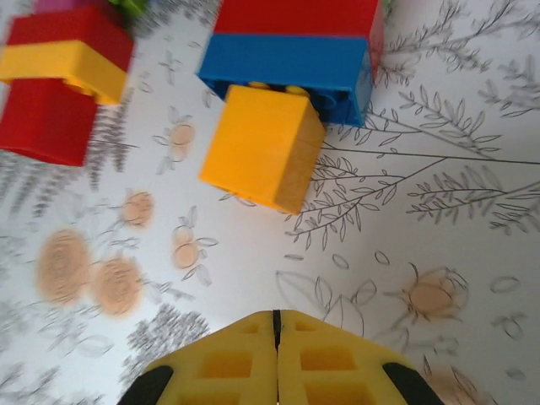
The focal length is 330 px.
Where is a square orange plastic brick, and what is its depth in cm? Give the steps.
Pixel: (263, 147)
Edge pixels: (247, 200), (284, 93)
Size in pixels = √((284 - 247)² + (200 - 93)²) = 113 px
Real size ≈ 4.0 cm
Distance = focal length · real size / size in pixels = 330 · 4.0 / 113 = 11.7 cm
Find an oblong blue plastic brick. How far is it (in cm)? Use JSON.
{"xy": [291, 67], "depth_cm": 11.6}
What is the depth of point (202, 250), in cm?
15.1
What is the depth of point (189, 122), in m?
0.167
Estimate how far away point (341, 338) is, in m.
0.073
